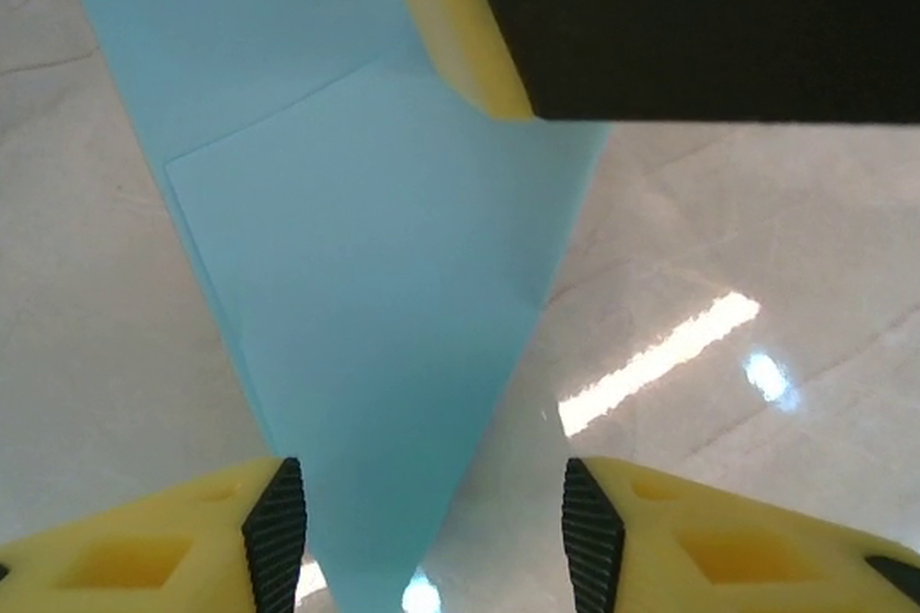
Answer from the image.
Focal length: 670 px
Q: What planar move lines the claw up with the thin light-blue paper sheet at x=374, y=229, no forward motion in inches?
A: Left by 0 in; up by 1 in.
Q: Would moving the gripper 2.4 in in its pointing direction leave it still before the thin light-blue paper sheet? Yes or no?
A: No.
